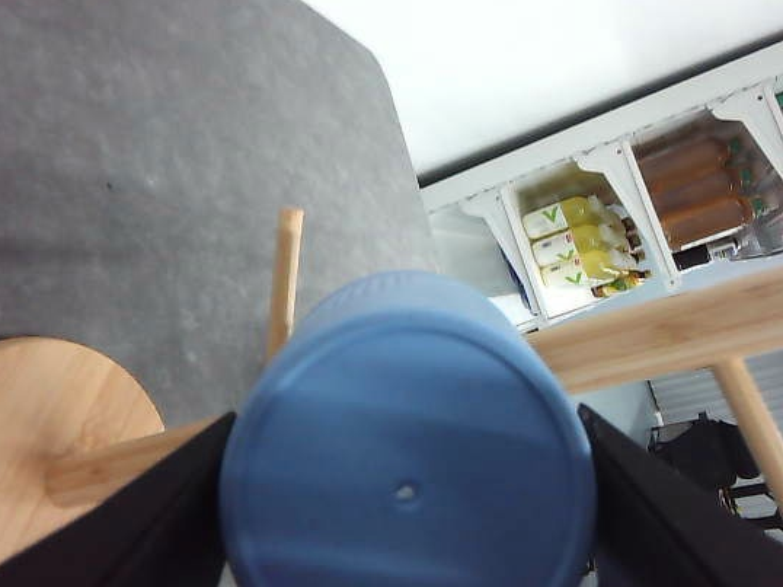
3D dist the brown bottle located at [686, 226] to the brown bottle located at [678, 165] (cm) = 15.7
